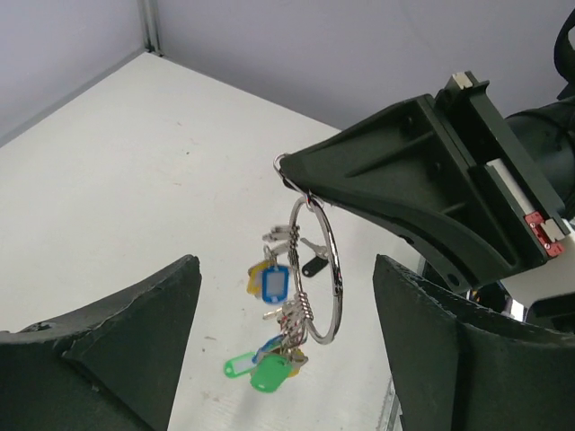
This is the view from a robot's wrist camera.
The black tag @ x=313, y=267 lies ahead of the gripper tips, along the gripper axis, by 0.20 meters.
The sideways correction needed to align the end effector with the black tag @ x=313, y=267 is 0.04 meters right.
